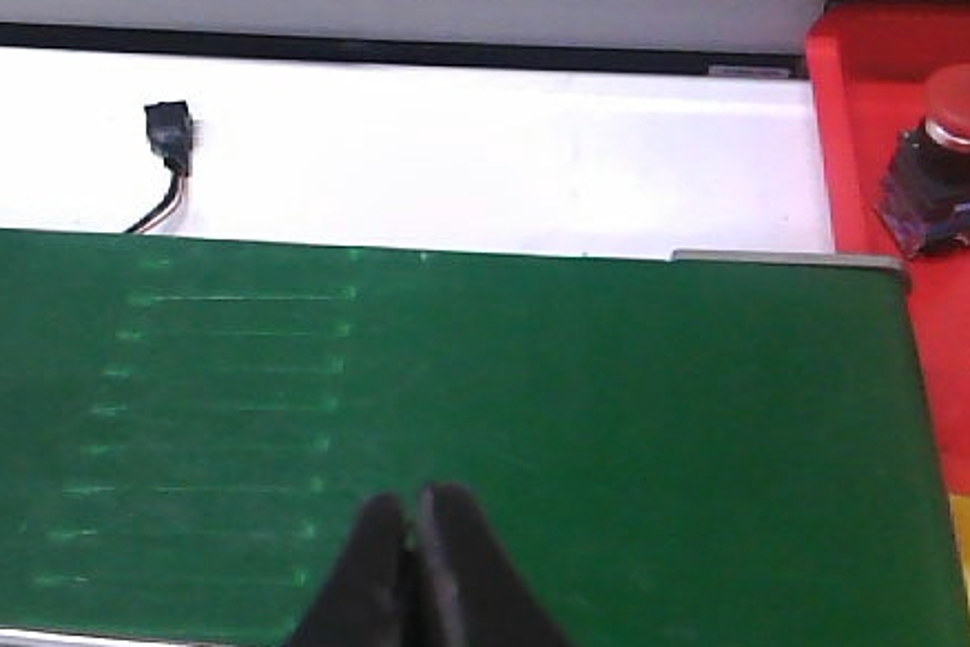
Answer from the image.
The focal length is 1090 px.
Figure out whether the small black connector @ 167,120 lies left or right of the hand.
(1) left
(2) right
1
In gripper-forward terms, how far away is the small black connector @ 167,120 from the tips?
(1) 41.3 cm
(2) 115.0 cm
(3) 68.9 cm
1
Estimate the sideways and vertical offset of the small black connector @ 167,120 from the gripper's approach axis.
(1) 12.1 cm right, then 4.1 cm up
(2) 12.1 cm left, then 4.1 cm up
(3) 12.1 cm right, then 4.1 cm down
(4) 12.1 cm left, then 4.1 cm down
4
